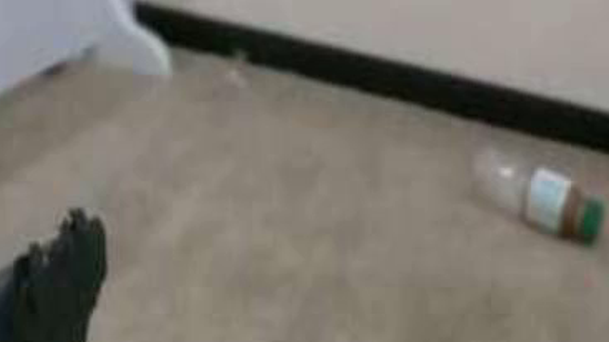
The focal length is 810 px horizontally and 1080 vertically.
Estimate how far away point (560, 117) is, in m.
1.195
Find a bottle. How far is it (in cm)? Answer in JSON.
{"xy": [546, 200], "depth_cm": 98.2}
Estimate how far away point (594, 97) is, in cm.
118.1
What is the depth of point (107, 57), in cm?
130.1
